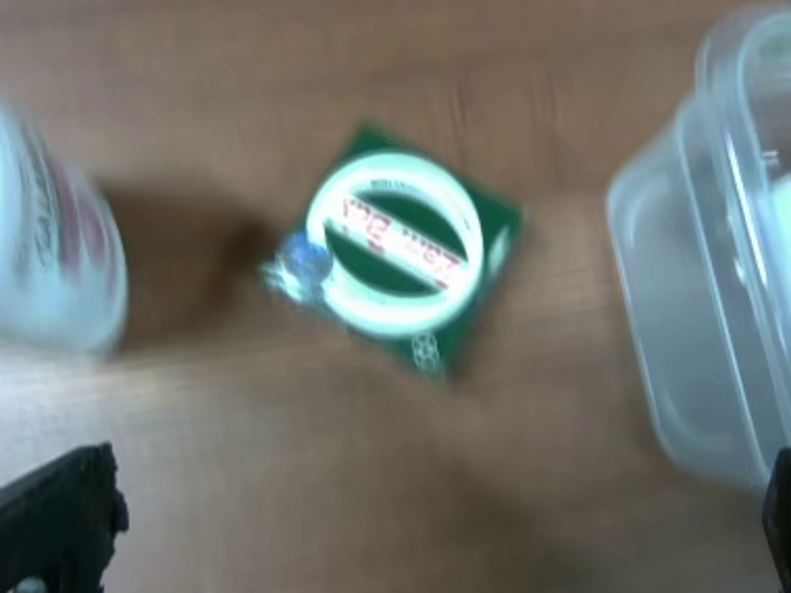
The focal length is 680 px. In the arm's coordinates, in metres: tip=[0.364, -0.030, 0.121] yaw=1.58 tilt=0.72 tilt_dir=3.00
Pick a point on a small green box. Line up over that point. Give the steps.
Small green box: at (392, 259)
Going straight down, the gripper lands at: (388, 445)
Error right in the image: about -0.002 m
Error up in the image: about 0.057 m
Image right, in the arm's axes = (cos(yaw), sin(yaw)) = (cos(1.58), sin(1.58)) = (-0.009, 1.000)
Image up, in the arm's axes = (-sin(yaw), cos(yaw)) = (-1.000, -0.009)
Move = error right * image right + error up * image up = -0.002 * (-0.009, 1.000) + 0.057 * (-1.000, -0.009) = (-0.057, -0.003) m
Goal = tip + move = (0.364, -0.030) + (-0.057, -0.003) = (0.307, -0.033) m
Distance to move = sqrt((-0.057)^2 + (-0.003)^2) = 0.057 m
Lined up before the move (within 0.02 m)? 0.057 >= 0.02, so no
